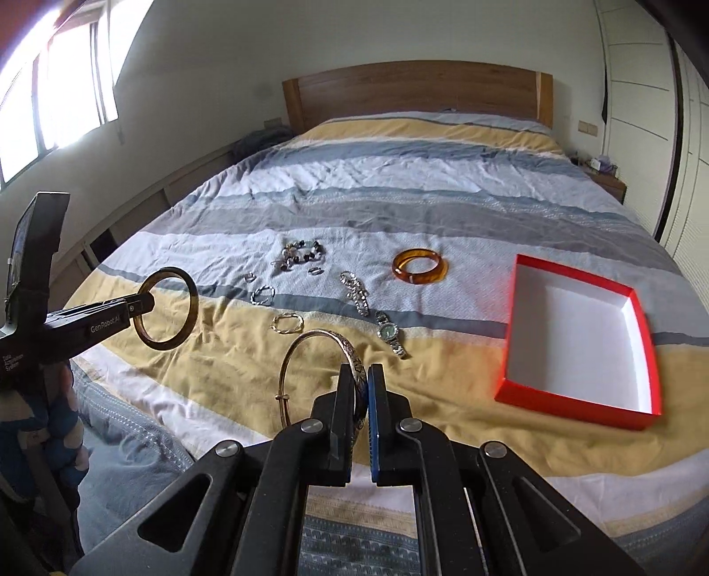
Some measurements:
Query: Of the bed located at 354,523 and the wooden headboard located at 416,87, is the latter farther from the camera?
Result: Yep
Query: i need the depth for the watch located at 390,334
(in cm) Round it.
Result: 31 cm
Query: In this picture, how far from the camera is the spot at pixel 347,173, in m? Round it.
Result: 0.80 m
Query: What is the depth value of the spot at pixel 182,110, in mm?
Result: 1160 mm
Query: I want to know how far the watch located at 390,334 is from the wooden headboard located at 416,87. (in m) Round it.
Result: 1.76 m
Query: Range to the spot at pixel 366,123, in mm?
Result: 1278 mm
